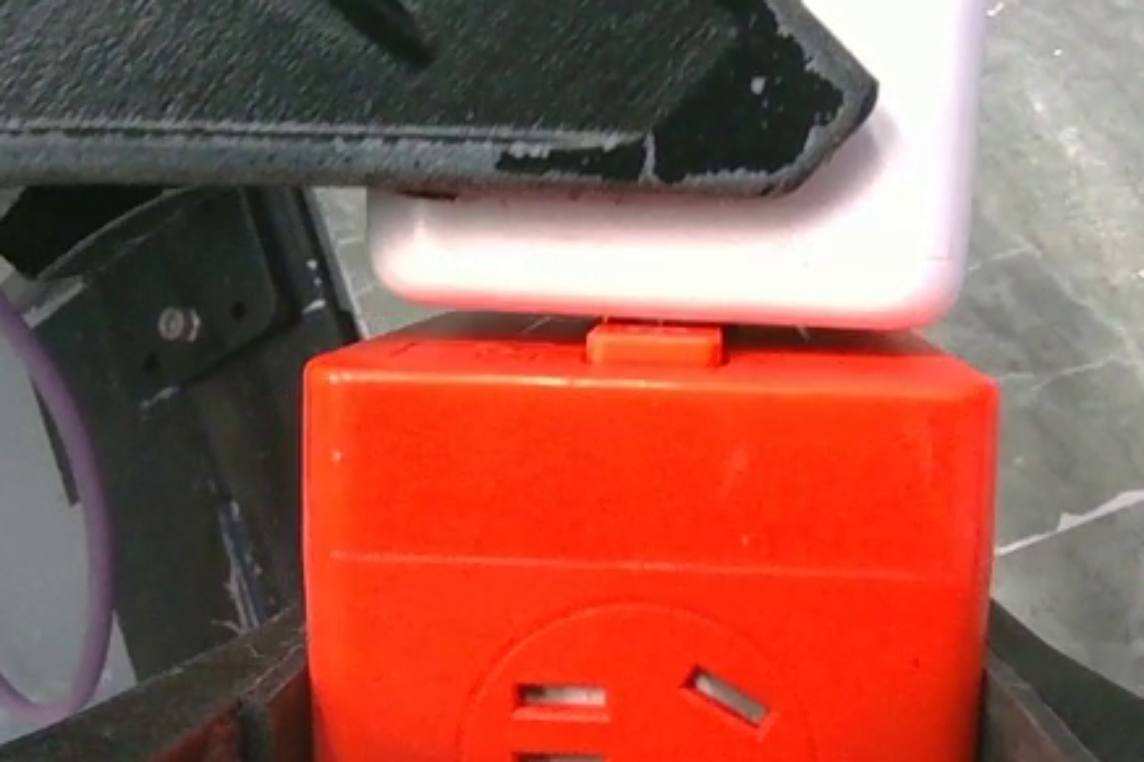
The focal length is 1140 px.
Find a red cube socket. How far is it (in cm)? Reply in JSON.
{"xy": [650, 522], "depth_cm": 9.3}
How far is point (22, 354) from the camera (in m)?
0.402
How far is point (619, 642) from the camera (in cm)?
9.5
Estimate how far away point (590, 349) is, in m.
0.098
